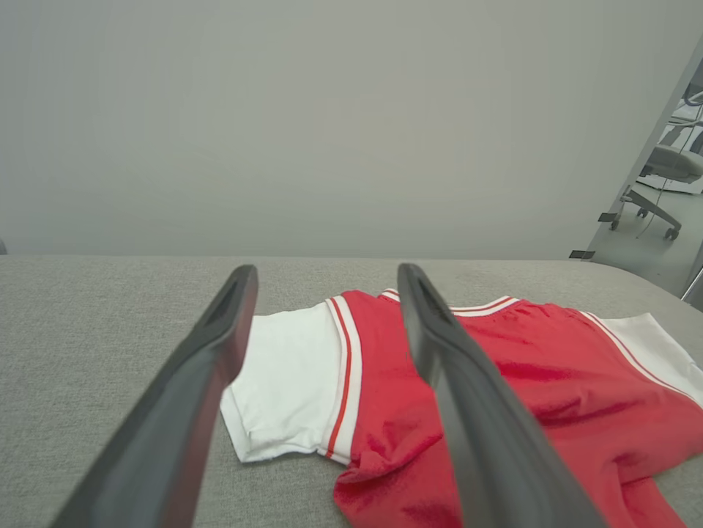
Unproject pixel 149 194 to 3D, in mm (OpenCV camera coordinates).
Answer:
(-336, -116, 558)

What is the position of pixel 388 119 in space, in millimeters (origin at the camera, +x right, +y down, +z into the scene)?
(60, -237, 583)

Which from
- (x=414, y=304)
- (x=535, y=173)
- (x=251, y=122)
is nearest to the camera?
(x=414, y=304)

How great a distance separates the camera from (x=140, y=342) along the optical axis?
0.851ft

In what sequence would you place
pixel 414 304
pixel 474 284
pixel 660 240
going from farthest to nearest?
pixel 660 240 > pixel 474 284 > pixel 414 304

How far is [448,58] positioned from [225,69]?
0.339 metres

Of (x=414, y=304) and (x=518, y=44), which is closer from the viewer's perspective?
(x=414, y=304)

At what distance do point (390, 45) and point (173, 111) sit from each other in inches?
13.30

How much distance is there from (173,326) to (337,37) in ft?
1.494

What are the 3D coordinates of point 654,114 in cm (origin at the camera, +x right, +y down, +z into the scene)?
(56.0, -27.8, 68.9)

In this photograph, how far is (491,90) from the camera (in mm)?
596

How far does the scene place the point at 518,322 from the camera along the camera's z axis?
374mm

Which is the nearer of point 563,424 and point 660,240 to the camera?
point 563,424

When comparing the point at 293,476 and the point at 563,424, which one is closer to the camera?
the point at 293,476

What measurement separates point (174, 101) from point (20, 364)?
1.362ft

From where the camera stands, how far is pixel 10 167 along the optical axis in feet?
1.593

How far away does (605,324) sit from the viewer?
0.411 m

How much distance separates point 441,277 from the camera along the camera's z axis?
456 millimetres

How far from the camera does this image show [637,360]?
0.368 meters

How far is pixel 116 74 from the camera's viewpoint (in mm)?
457

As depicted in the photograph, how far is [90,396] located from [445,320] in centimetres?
23.9

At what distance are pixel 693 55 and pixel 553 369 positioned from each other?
707 millimetres

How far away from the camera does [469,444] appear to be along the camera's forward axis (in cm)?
6.4
